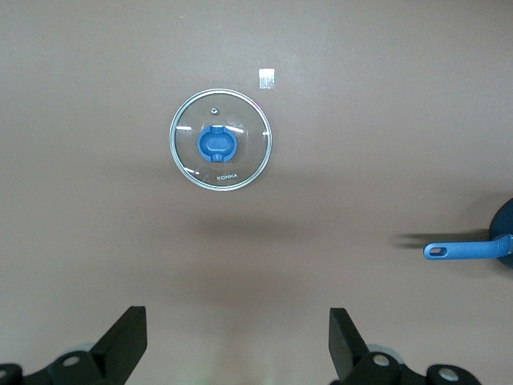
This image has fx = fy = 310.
Tell me the width of the lid in the real world. I need it in mm. Just the number.
169
Depth of the lid from the viewer in mm? Just the number.
476
